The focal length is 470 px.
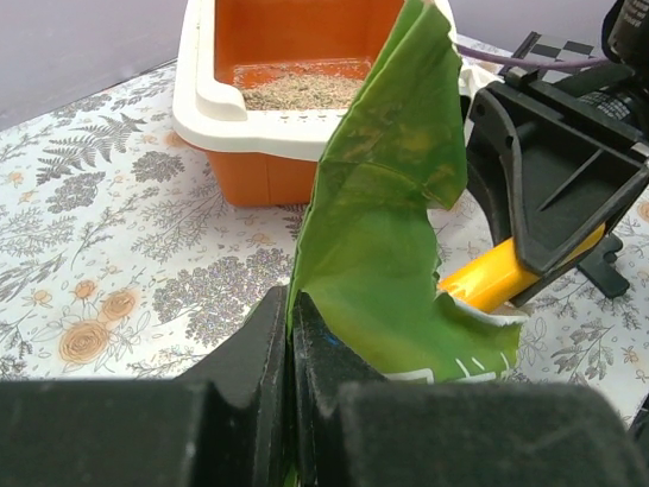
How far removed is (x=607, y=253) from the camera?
1.432 feet

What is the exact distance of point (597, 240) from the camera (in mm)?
256

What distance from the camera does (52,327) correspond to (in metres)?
0.375

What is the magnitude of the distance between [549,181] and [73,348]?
359 mm

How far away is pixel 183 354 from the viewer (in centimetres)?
36.3

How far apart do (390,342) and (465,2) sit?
2.631 feet

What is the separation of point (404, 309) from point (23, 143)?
57.0 centimetres

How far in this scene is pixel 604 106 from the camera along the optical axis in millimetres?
278

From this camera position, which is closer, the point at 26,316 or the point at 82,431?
the point at 82,431

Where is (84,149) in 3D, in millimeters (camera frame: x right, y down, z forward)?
(-290, -115, 545)

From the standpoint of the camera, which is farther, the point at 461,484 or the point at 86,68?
the point at 86,68

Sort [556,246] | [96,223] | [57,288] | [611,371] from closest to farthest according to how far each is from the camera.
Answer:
[556,246], [611,371], [57,288], [96,223]

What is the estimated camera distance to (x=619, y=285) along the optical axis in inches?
16.36

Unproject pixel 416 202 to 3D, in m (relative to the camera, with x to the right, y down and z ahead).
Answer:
(0.034, -0.015, 0.175)

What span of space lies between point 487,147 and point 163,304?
0.284 meters

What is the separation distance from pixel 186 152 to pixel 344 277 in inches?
17.28

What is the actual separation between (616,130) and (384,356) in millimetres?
189

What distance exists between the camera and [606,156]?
9.63 inches

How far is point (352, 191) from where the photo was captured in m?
0.151

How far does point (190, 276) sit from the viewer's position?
41.7 cm

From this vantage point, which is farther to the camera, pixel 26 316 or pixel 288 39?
pixel 288 39

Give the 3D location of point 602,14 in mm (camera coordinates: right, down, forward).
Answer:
(392, -324, 679)

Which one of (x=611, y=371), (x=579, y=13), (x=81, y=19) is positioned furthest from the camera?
(x=579, y=13)
